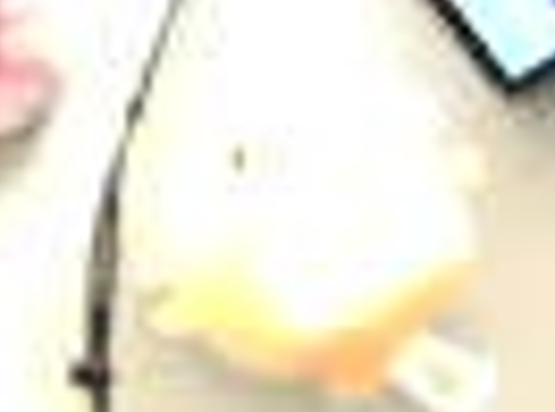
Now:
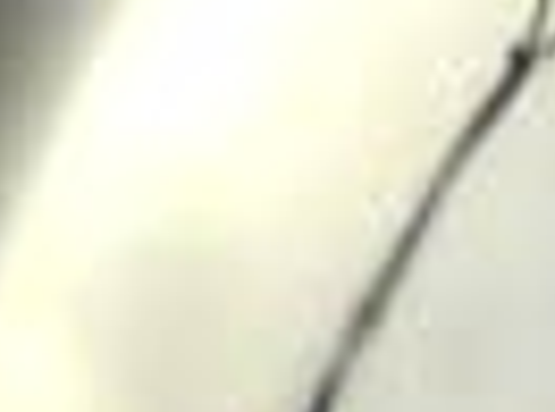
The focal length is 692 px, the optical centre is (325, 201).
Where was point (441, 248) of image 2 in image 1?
[178, 45]
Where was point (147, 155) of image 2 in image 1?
out of view
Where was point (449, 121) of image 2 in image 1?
out of view
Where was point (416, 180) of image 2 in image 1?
out of view
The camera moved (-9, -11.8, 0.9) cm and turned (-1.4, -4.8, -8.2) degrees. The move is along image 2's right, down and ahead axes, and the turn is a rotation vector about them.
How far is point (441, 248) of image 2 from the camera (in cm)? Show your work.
In image 1: (178, 45)
Lens distortion: too large to triangulate
Depth by eye ≈ 33.5 cm
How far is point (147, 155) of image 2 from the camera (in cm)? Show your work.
In image 1: out of view, so can't triangulate
Depth by eye ≈ 31.4 cm
